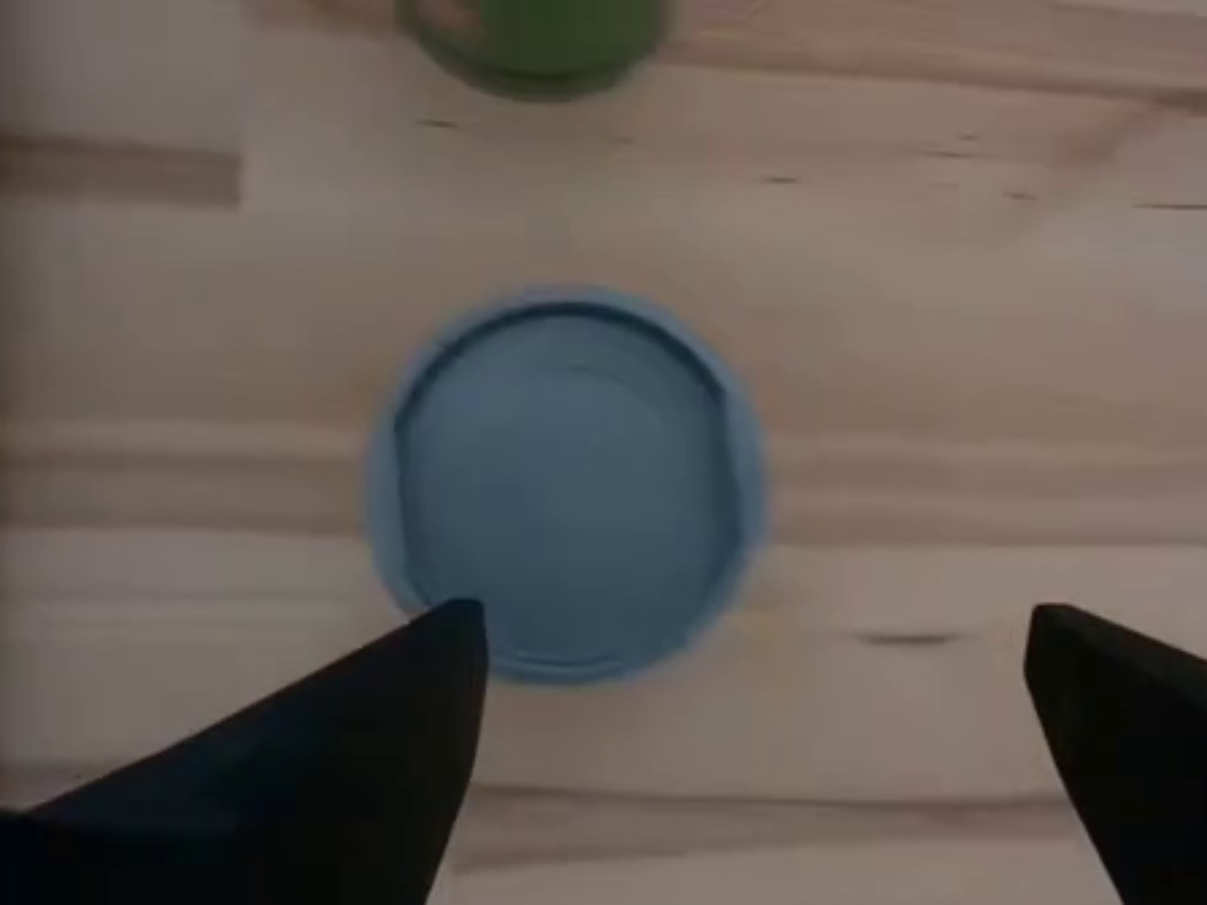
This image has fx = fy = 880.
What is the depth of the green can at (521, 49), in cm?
19.9
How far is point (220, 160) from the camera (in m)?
0.191
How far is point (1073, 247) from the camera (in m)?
0.221
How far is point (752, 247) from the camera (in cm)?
20.8
